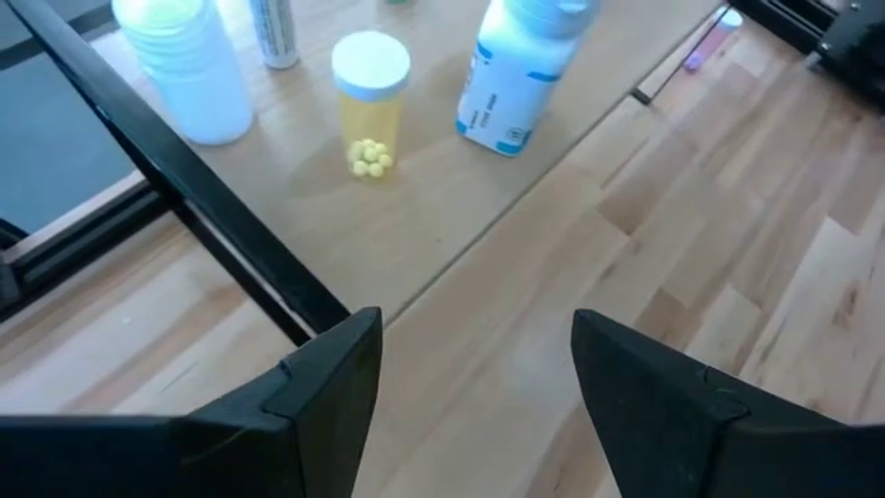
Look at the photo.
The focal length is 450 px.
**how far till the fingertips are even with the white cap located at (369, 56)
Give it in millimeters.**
~70 millimeters

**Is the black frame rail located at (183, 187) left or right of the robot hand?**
left

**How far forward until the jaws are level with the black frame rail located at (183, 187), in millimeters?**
~59 millimeters

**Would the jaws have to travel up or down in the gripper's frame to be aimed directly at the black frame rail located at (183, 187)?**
up

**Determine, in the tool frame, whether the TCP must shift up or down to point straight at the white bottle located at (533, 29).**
up

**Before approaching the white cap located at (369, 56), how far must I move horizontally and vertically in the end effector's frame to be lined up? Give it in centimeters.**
left by 3.6 centimeters and up by 6.6 centimeters

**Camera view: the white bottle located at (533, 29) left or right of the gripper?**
right

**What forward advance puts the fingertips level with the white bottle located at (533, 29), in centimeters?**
~8.2 centimeters

